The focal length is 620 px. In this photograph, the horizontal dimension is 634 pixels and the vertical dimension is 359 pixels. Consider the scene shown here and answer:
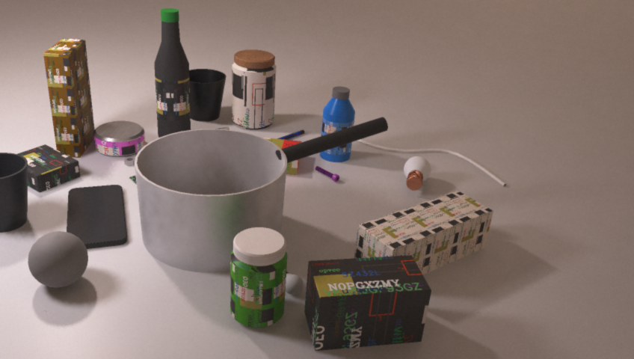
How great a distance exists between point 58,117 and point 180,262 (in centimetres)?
39.2

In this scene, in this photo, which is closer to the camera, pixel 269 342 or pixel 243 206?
pixel 269 342

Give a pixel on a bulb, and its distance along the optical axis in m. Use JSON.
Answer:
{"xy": [416, 172], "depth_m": 1.013}

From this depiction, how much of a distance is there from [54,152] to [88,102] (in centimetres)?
12.3

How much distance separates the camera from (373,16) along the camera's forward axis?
84.00 inches

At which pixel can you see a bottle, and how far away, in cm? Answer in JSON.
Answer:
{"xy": [337, 120], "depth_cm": 106.2}

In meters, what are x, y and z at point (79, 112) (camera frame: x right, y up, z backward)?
(-0.396, 0.112, -1.026)

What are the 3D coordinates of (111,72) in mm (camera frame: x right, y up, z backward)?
(-476, 247, -1428)

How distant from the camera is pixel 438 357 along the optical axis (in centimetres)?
68.5

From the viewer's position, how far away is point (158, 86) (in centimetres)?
108.4

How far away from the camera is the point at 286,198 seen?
3.192 feet

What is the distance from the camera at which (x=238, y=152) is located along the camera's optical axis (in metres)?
0.919

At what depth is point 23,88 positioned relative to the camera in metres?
1.301

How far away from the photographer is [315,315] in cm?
66.9

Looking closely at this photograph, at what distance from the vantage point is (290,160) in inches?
34.04

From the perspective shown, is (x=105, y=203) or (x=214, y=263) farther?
(x=105, y=203)

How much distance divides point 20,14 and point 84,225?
124.1cm

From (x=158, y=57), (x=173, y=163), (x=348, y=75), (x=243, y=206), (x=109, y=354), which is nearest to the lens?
(x=109, y=354)

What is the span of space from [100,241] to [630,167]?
962 mm
